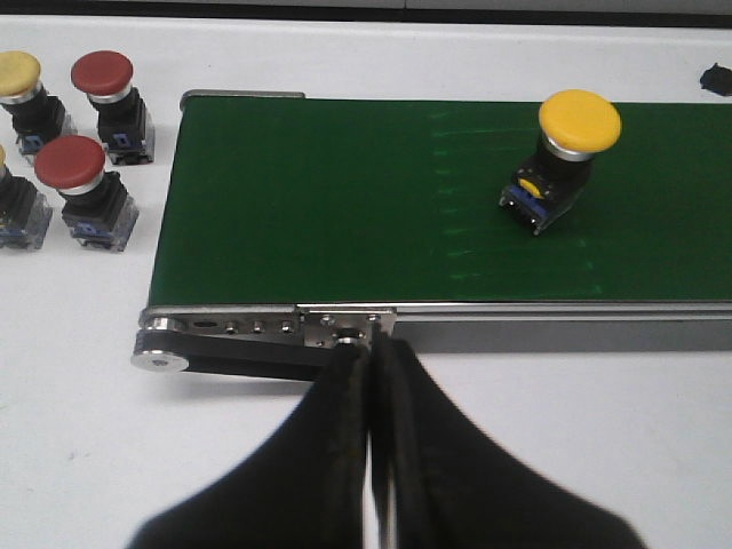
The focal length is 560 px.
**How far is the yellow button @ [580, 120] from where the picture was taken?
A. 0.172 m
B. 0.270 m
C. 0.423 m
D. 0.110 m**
B.

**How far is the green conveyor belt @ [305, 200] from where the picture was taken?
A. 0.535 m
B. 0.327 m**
B.

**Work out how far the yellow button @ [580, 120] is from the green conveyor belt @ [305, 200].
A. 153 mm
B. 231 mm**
A.

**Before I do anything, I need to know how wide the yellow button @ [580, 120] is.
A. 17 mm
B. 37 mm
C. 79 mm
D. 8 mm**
B.

